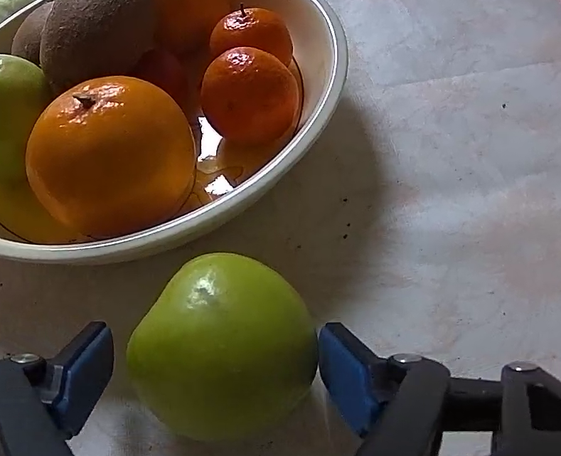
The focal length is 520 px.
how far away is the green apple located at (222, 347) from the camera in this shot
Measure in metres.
0.115
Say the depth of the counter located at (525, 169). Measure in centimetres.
21.0
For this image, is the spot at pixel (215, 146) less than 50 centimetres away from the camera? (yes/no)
Yes
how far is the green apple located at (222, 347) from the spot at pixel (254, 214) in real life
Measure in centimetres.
9.7
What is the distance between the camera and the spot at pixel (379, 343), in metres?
0.173
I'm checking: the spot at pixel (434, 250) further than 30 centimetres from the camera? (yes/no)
No
